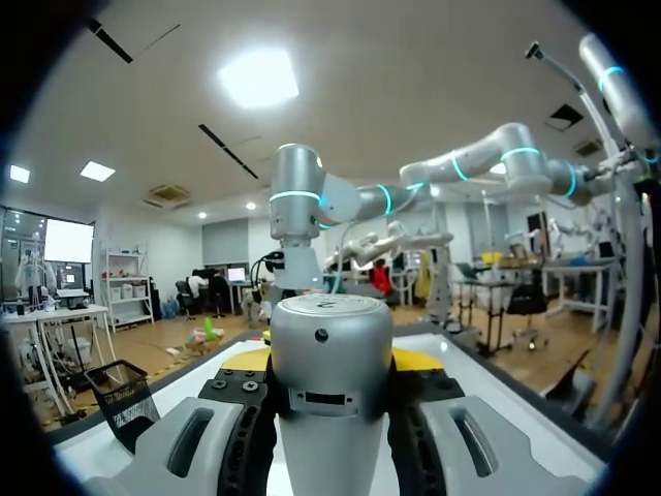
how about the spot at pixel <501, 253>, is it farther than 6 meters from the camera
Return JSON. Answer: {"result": false}
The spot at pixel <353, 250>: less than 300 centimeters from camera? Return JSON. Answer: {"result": true}
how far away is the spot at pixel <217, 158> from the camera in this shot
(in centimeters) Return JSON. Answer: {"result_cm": 259.1}
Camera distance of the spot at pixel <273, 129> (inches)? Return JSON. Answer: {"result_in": 88.2}
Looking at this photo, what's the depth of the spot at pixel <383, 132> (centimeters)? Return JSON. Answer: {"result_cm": 248.5}
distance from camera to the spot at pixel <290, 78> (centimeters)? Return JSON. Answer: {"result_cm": 137.4}
